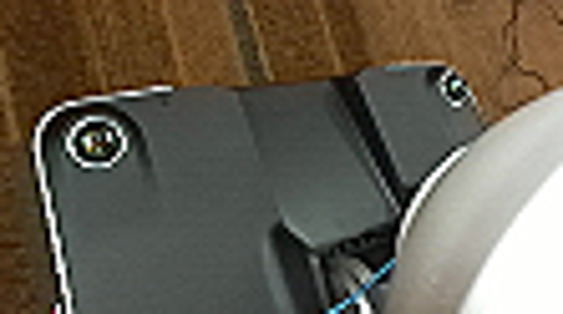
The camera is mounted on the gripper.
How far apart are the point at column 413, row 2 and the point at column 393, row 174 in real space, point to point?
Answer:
72.3 centimetres
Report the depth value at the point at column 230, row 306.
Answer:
47.7 centimetres
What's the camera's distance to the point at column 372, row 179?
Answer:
63.9 centimetres
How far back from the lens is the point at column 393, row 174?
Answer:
63.2 centimetres
